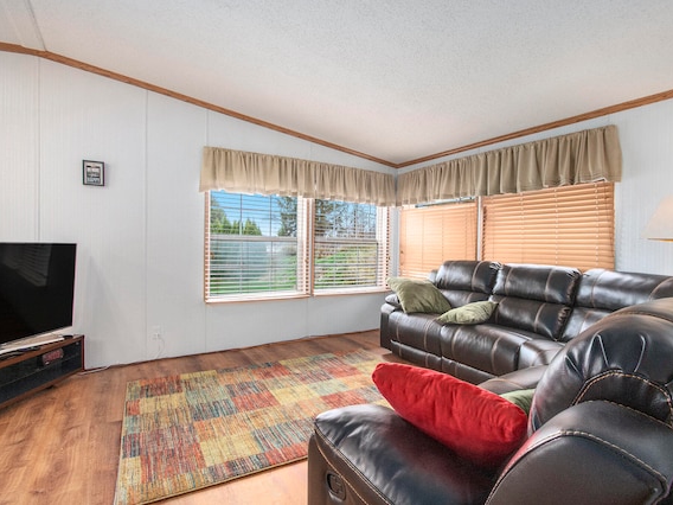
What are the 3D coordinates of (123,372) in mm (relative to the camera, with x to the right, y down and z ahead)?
(-1888, 1067, 3222)

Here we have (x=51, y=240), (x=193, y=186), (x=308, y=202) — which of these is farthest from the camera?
(x=308, y=202)

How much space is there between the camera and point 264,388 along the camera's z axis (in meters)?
2.92

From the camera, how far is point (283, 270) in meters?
4.27

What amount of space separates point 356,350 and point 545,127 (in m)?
2.91

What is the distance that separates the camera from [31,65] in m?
3.04

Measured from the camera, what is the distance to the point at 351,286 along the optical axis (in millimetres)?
4832

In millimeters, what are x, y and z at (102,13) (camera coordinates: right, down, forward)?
(-1583, -1616, 2454)

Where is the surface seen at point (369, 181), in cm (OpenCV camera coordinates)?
(43, -93, 478)

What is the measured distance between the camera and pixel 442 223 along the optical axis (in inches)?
177

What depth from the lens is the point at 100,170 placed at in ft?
10.7

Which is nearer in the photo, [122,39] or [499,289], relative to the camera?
[122,39]

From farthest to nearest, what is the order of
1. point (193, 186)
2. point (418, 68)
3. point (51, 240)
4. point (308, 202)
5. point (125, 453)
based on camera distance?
point (308, 202) > point (193, 186) > point (51, 240) > point (418, 68) > point (125, 453)

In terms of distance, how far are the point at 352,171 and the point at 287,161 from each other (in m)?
0.91

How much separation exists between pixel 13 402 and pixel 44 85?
8.27 feet

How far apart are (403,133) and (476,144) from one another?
2.78 feet

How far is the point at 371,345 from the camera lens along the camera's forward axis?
4.17m

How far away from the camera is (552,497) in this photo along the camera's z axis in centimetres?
50

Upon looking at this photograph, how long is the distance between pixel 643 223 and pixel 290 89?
3096 millimetres

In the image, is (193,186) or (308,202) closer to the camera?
(193,186)

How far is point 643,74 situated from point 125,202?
423 cm

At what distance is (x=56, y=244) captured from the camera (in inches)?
112
